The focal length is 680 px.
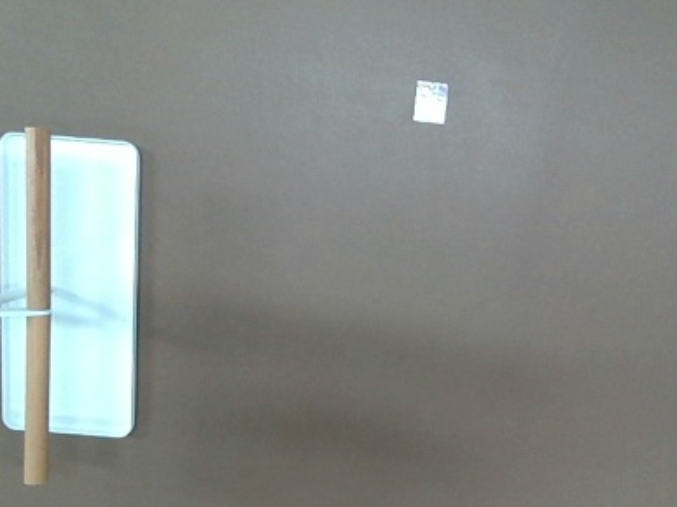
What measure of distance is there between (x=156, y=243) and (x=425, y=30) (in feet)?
0.889

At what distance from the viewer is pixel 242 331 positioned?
0.561 meters

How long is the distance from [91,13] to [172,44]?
6.5 centimetres

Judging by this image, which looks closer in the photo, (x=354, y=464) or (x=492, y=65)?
(x=492, y=65)

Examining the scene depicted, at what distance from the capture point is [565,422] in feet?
1.798

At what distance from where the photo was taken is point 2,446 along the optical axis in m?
0.586

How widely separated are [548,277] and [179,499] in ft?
1.191

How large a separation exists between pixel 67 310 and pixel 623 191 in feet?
1.502

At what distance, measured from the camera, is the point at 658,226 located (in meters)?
0.528

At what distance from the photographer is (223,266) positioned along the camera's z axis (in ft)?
1.830

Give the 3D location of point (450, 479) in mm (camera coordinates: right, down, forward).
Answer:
(95, 193, 560)

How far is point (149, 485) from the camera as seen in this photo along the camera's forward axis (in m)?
0.579

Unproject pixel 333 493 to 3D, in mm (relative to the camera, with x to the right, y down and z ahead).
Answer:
(-4, 205, 568)

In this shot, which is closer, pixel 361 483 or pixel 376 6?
pixel 376 6

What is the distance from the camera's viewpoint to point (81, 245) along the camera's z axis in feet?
1.839

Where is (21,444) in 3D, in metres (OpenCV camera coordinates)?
(-0.267, 0.163, 0.585)

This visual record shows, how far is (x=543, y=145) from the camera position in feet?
1.740

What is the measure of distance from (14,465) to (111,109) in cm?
31.1

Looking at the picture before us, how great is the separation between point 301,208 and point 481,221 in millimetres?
144

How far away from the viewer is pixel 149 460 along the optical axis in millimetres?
577
